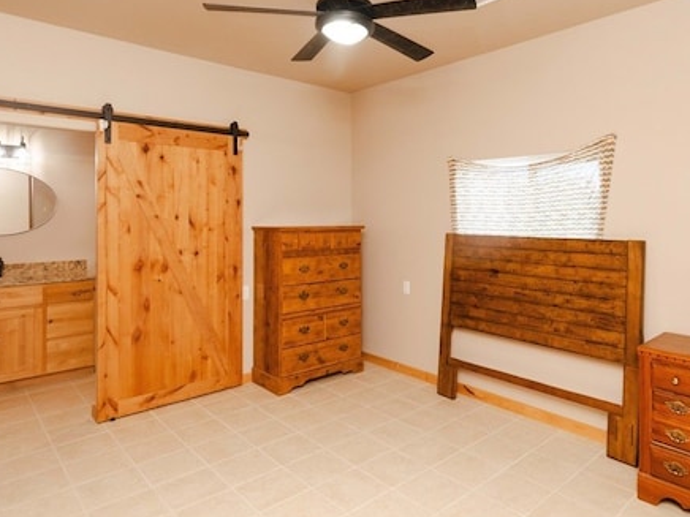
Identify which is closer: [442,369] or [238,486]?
[238,486]

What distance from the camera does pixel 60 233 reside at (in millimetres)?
5071

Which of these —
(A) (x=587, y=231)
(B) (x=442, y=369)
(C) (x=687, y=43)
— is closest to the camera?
(C) (x=687, y=43)

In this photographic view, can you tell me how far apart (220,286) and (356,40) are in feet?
8.65

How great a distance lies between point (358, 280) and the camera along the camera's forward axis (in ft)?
15.2

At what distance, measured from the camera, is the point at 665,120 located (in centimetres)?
275

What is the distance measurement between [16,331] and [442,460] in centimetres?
377

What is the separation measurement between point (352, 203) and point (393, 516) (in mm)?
3326

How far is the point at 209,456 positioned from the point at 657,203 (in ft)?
10.6

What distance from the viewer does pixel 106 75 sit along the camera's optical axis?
12.2 ft

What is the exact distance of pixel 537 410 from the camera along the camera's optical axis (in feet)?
11.6

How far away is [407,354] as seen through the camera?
4.60m

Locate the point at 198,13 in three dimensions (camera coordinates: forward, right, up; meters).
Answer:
(3.18, -0.95, 1.61)

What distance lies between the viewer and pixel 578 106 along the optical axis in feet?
10.4

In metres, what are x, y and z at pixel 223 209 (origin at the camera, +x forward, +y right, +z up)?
(4.26, -1.04, 0.43)

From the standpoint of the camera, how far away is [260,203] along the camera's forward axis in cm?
451

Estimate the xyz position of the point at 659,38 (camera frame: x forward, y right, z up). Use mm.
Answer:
(2746, 1938, 1357)

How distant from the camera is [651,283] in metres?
2.88

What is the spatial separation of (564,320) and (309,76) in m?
3.11

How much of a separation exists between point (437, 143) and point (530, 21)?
4.29 feet

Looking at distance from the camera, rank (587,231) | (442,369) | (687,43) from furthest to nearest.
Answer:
(442,369) > (587,231) > (687,43)

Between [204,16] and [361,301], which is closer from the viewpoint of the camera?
[204,16]

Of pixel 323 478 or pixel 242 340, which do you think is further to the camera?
pixel 242 340
